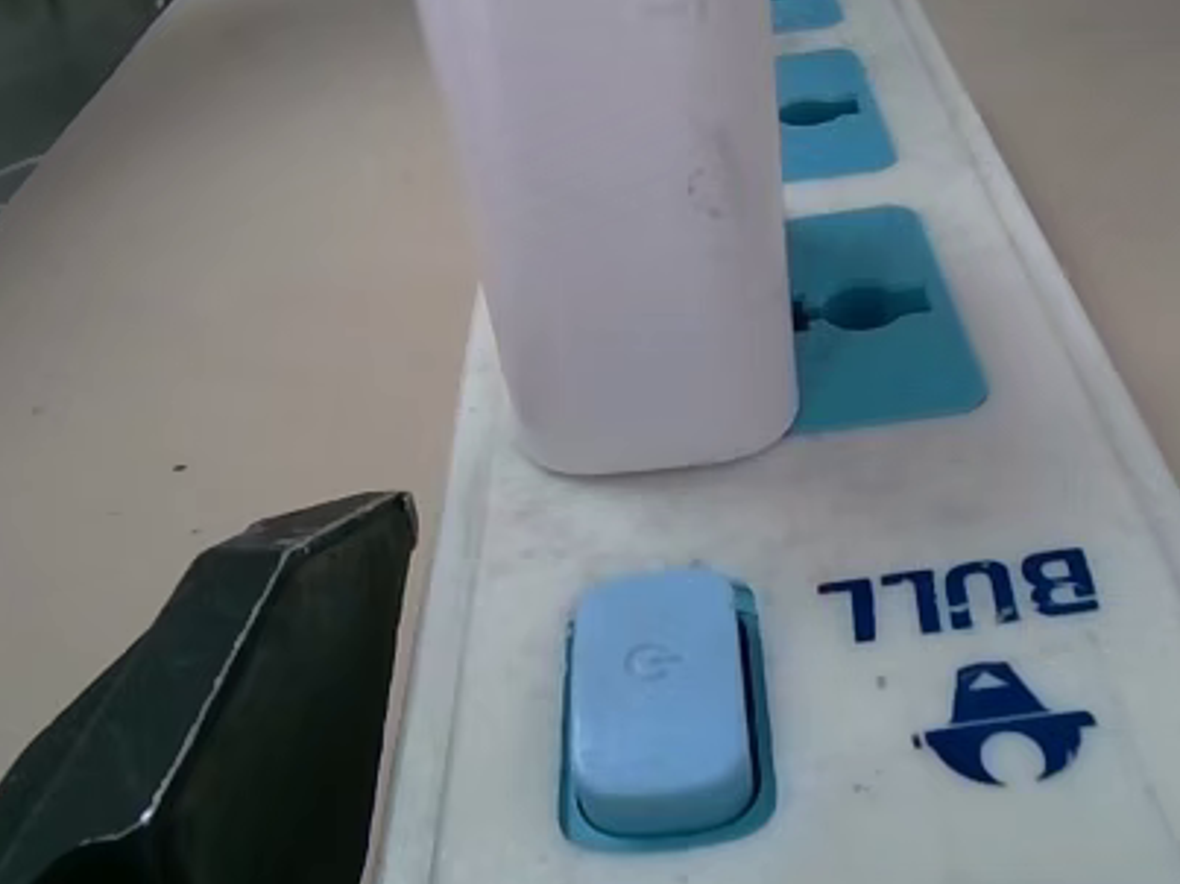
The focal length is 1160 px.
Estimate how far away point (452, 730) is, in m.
0.074
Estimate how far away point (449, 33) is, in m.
0.072
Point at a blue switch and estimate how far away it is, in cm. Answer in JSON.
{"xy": [660, 727], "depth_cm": 7.0}
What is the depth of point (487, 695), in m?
0.076
